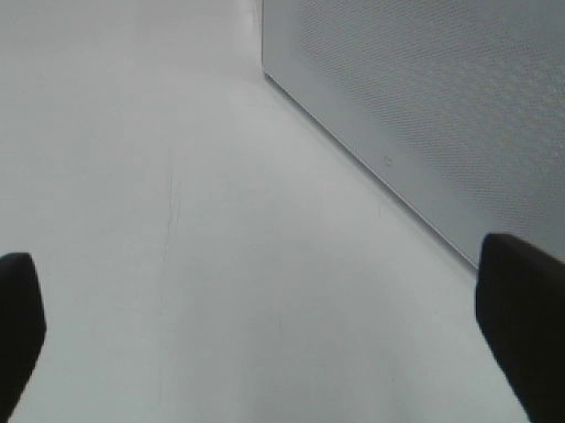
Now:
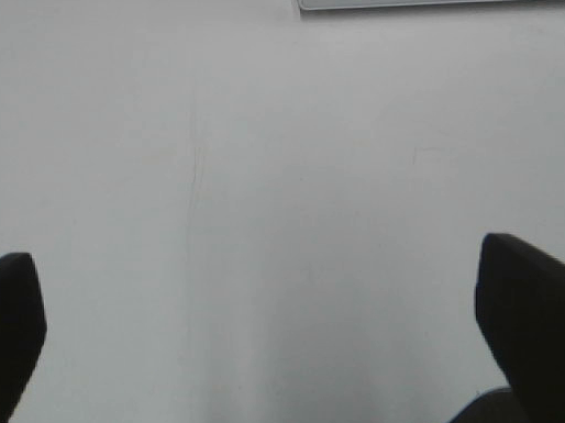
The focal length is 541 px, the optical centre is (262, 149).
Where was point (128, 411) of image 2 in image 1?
out of view
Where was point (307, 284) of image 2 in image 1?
[276, 334]
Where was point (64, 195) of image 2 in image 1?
[39, 249]
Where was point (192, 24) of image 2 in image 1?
[170, 88]
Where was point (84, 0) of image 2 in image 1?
[67, 66]
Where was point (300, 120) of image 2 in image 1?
[271, 176]
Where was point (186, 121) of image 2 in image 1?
[161, 178]
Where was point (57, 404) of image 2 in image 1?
out of view
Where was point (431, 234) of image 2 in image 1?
[395, 284]
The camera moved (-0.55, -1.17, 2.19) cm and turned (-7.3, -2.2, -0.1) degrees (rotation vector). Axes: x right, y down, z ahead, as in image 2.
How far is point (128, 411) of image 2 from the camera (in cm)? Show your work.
In image 1: out of view, so can't triangulate
Estimated depth ≈ 31.7 cm
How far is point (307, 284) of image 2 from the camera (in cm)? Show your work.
In image 1: (276, 334)
Lens distortion: small
With the camera's turn undone = (276, 334) rotated by (7.3, 2.2, 0.1) degrees = (296, 260)
Disparity in y = 260 − 284 = -24 px
Pixels from centre = 260 − 149 = 111 px
Depth = (focal length × move down − pixels from centre × move ahead) ÷ disparity = (541 × (-1.17) − 111 × 2.19) ÷ (-24) = (-632.97 − 243.09) ÷ (-24) = -876.06 ÷ (-24) = 36.5 cm
